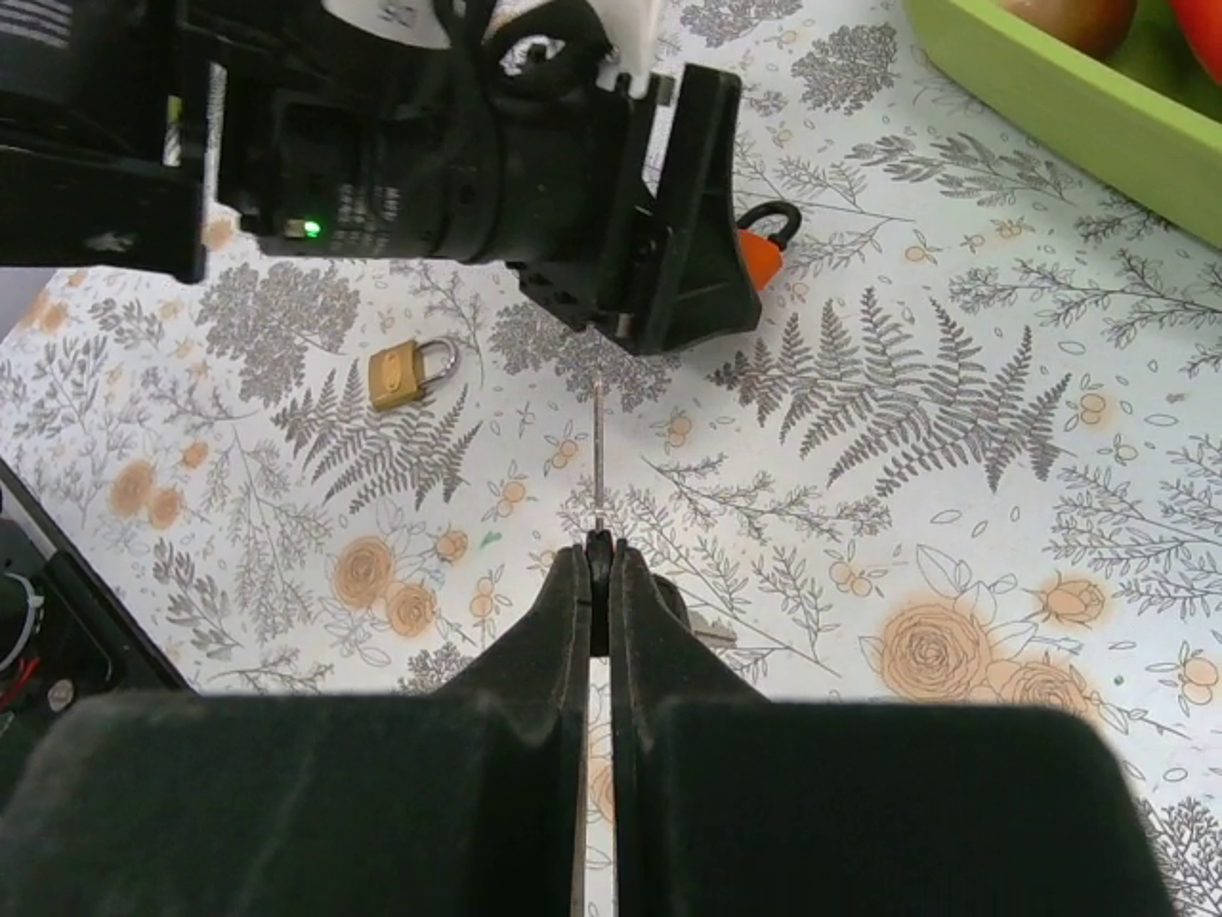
Prompt: Is it wrong to say that the orange padlock at pixel (760, 249) sits right of the brass padlock at pixel (396, 367) from the camera's point of view?
Response: no

Prompt: Suppose you stand behind the camera facing the same way. Which shoulder, left or right, is the brass padlock at pixel (396, 367) closer to?
Response: left

